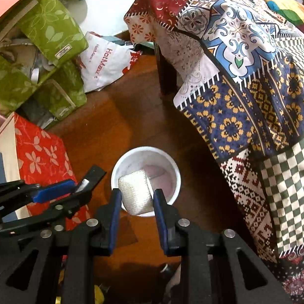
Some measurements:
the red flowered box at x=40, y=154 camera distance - 43.1 cm
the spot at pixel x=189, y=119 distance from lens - 25.8 cm
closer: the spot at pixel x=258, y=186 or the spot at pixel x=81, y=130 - The spot at pixel x=258, y=186
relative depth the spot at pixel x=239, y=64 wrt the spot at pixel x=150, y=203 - 5.2 cm
